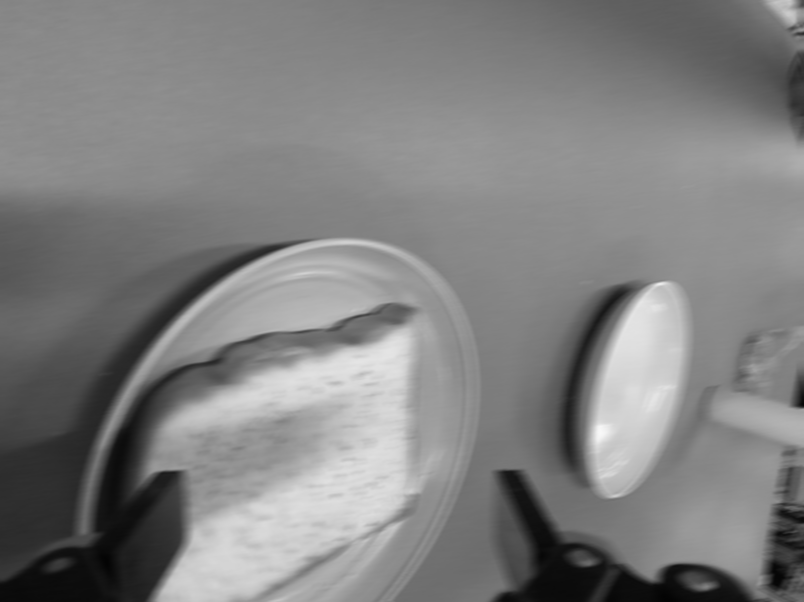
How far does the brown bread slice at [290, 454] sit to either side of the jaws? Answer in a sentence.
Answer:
That's 2.5 centimeters to the left.
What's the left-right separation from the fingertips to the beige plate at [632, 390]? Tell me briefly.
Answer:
Something like 26.0 centimeters to the right.
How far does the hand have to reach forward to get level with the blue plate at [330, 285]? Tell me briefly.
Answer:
About 7.9 centimeters, forward only.
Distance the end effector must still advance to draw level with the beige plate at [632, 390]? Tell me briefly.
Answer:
33.8 centimeters ahead.
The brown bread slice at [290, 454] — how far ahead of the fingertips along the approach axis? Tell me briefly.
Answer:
Approximately 5.4 centimeters.
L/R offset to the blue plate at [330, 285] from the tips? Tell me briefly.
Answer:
Should be 1.0 centimeters to the left.
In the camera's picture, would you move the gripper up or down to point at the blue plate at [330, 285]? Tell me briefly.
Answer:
Up, in the camera frame.
